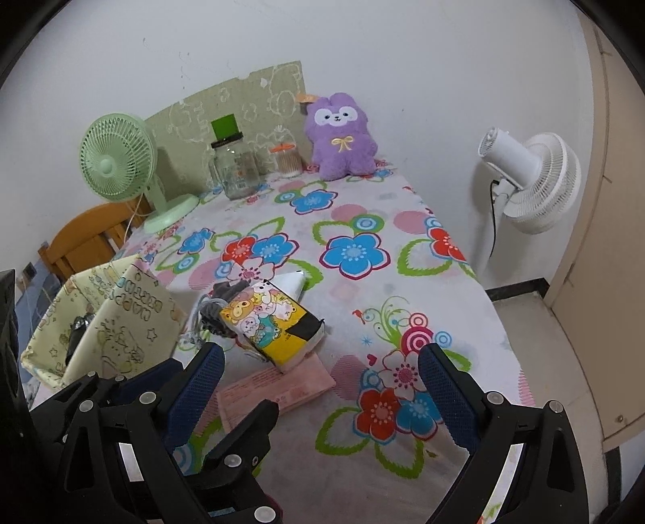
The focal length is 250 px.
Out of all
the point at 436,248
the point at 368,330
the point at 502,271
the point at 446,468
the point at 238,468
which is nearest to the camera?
the point at 238,468

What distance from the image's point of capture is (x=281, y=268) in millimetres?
291

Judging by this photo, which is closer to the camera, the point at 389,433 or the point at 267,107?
the point at 389,433

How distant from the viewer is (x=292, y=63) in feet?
1.369

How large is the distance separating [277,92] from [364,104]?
0.696 ft

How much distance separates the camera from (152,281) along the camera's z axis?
20.5cm

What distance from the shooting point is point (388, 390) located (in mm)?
162

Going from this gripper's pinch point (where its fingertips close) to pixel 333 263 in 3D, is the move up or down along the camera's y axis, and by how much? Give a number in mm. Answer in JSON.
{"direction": "up", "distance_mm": 51}

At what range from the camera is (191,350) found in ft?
0.729

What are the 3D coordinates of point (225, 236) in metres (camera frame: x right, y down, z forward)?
(-0.156, -0.066, 0.386)

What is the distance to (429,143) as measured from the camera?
21.46 inches

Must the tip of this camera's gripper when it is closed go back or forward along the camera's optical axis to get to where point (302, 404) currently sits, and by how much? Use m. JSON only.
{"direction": "forward", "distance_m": 0.038}

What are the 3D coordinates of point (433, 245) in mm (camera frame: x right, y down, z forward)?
(134, -36, 271)

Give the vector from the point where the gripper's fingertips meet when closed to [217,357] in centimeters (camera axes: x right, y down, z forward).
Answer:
(-4.9, 0.1, -2.5)

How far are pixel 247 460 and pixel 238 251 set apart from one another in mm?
298

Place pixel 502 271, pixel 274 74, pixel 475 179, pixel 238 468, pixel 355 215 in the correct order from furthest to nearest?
pixel 502 271 > pixel 475 179 > pixel 274 74 > pixel 355 215 > pixel 238 468

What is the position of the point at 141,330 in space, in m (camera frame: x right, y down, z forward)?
(-0.164, 0.050, 0.181)

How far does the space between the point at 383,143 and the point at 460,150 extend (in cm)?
22.9

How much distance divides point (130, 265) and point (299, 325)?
0.550 ft

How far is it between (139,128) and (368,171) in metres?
0.479

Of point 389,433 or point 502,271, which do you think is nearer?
point 389,433

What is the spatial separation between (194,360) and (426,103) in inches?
26.91

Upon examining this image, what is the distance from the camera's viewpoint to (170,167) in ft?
1.874

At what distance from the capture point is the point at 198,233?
422mm

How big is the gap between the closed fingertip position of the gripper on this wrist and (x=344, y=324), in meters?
0.089

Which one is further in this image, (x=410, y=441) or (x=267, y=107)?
(x=267, y=107)

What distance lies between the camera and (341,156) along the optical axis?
17.50 inches
